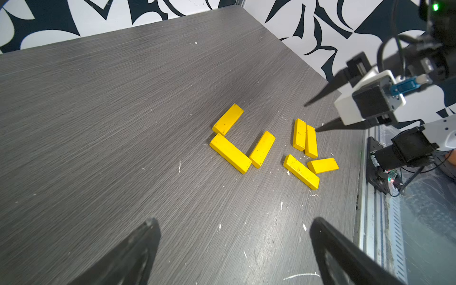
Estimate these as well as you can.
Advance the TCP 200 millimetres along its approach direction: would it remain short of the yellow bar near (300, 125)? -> yes
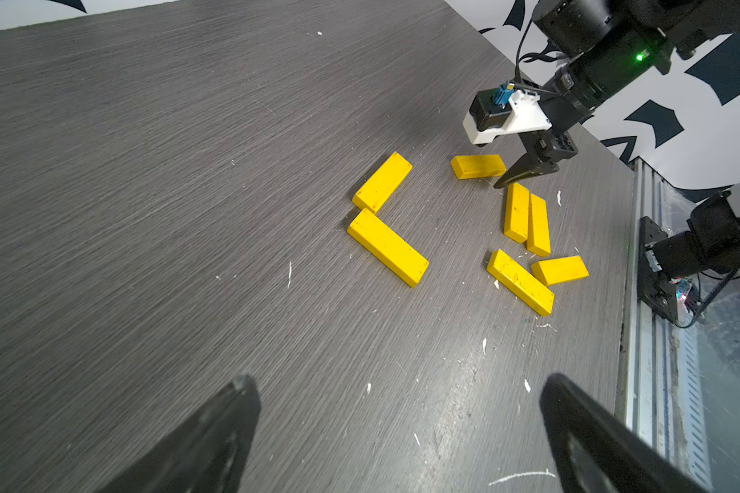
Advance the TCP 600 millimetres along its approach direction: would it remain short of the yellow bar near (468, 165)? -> no
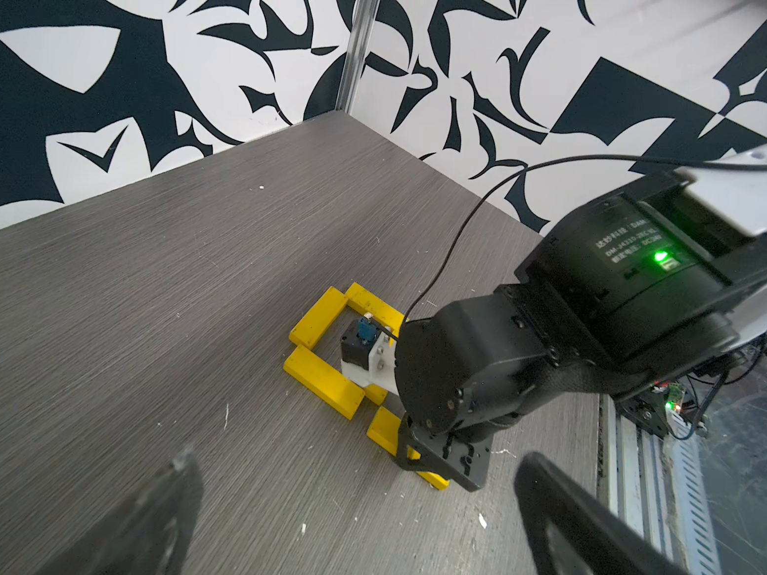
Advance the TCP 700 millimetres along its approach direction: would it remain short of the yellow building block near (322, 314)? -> no
